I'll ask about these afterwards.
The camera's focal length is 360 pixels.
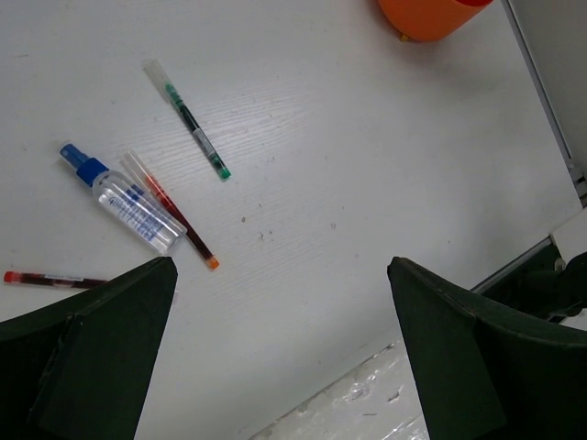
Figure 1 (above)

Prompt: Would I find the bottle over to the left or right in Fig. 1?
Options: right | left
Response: left

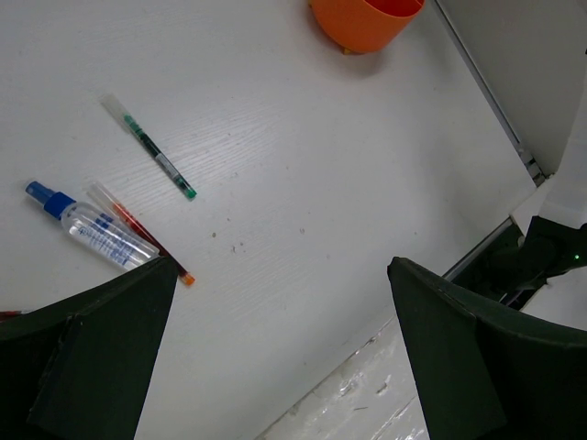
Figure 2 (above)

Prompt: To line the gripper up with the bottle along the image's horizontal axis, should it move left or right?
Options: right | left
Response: left

